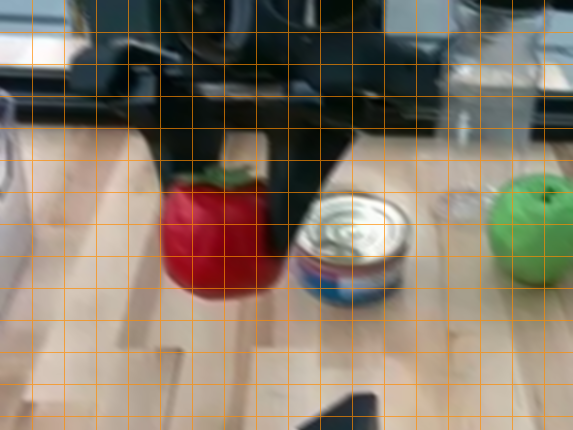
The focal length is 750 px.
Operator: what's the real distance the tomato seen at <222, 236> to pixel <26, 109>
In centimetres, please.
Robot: around 44.9 centimetres
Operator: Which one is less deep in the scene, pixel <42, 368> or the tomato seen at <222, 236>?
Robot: the tomato seen at <222, 236>
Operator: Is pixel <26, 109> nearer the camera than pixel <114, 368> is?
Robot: no
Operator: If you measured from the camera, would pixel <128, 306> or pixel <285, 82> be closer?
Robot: pixel <285, 82>
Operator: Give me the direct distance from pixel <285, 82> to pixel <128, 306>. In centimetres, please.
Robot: around 25.7 centimetres
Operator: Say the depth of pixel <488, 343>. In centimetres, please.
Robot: around 49.8 centimetres
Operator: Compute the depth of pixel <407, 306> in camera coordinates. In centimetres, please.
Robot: around 53.3 centimetres
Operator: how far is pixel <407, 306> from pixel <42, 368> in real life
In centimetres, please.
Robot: around 24.0 centimetres
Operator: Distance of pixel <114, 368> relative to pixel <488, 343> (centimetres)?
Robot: around 24.5 centimetres
